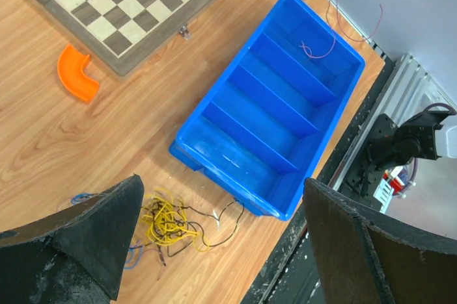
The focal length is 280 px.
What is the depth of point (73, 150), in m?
0.395
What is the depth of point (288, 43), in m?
0.566
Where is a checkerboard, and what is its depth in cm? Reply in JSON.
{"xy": [114, 19], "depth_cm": 42.7}
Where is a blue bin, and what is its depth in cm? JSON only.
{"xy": [269, 152], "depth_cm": 45.2}
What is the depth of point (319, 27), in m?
0.515
